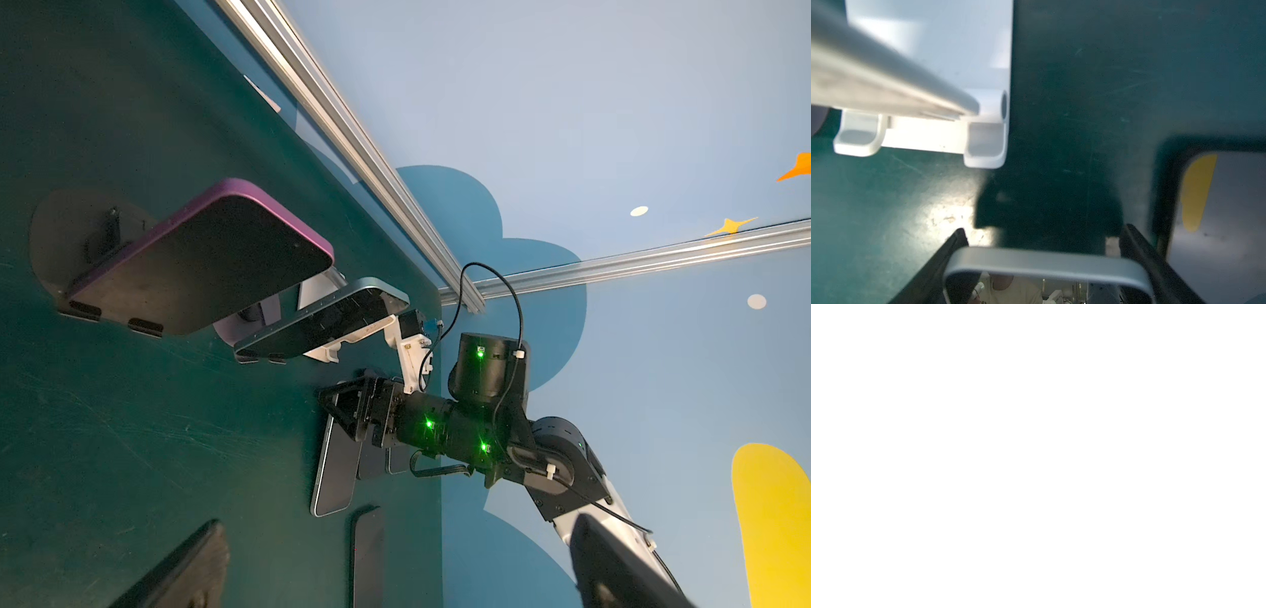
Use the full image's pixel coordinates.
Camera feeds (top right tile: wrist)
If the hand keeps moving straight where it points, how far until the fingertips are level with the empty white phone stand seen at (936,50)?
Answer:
roughly 0.027 meters
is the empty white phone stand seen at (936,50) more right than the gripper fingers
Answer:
no
